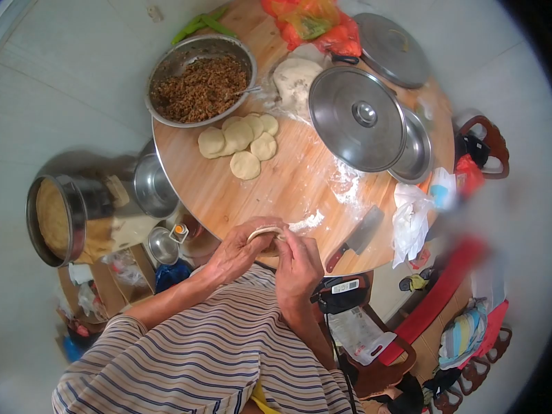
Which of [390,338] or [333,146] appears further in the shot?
[390,338]

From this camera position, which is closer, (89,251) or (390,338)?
(89,251)

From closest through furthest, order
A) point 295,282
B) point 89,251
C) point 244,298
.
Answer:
point 295,282 → point 244,298 → point 89,251

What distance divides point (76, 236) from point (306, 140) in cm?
90.4

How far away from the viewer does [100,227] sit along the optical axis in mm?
651

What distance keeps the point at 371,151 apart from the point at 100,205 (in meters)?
1.05

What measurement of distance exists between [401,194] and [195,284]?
722 millimetres

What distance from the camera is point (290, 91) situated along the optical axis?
23.64 inches

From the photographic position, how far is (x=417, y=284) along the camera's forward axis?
1.46 m

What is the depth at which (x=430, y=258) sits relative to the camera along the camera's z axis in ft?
4.62

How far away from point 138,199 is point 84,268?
724 mm

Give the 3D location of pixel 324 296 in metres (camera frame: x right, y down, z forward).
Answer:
(0.258, 0.448, 0.996)

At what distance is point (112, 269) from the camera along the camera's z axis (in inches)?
46.02

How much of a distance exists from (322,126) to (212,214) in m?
0.45

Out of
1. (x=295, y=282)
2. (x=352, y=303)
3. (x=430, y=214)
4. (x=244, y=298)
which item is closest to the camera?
(x=295, y=282)

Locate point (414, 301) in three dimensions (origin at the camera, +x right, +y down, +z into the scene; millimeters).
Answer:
(1240, 798, 1426)

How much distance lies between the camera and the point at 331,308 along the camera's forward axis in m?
0.98

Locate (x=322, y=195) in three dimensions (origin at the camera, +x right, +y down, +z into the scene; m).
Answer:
(0.151, -0.036, 0.686)

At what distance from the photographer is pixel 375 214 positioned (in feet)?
2.30

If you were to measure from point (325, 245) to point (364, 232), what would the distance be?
0.16 metres

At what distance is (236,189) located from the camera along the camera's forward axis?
0.68 meters

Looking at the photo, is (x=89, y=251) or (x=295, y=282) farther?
(x=89, y=251)

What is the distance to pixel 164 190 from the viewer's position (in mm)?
1123
